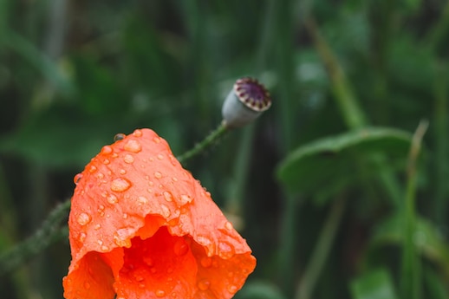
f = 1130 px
The actual distance between the leaf at pixel [341, 160] and the flower stem at pixel [204, 143] is close to 11.7 cm.
The photo places the leaf at pixel [341, 160] at a depth of 45.5 cm.
The camera's distance to the flower stem at pixel [204, 143] comes out to 34.9 cm.
The distance between the lens and the surface at [290, 213] is 48.9 cm.
From the lens, the surface at [444, 69] is about 51.7 cm away.
Measured from the camera, the surface at [104, 133] is 54.4 cm away.
The estimated distance from the surface at [322, 298] to the surface at [104, 133] is 13.3 cm.
